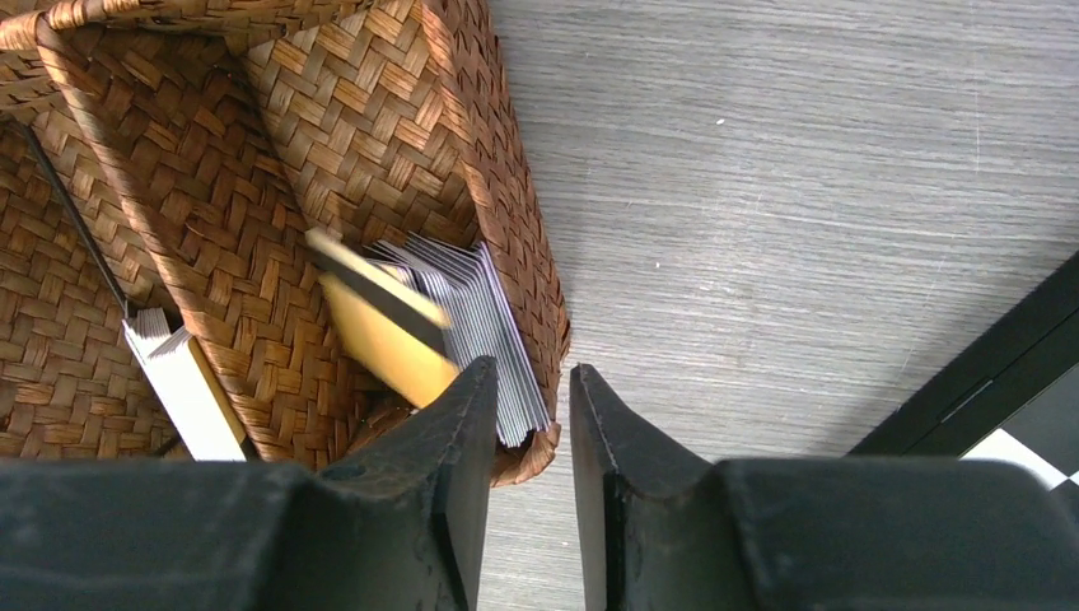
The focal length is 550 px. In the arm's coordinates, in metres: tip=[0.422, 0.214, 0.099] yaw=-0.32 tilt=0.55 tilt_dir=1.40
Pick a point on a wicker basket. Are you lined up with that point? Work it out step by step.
Wicker basket: at (320, 117)
Going straight down, the gripper lands at: (534, 357)
Offset right in the picture ≈ -0.089 m
Offset up in the picture ≈ 0.064 m
Picture right, in the arm's axes = (cos(yaw), sin(yaw)) = (cos(-0.32), sin(-0.32)) = (0.949, -0.315)
Picture up, in the arm's axes = (-sin(yaw), cos(yaw)) = (0.315, 0.949)
Move = offset right · picture right + offset up · picture up = -0.089 · (0.949, -0.315) + 0.064 · (0.315, 0.949) = (-0.064, 0.089) m
New position = tip + move = (0.422, 0.214) + (-0.064, 0.089) = (0.358, 0.303) m
Length of the move = √((-0.064)² + 0.089²) = 0.110 m
Lined up (within 0.02 m)? 0.110 ≥ 0.02, so no
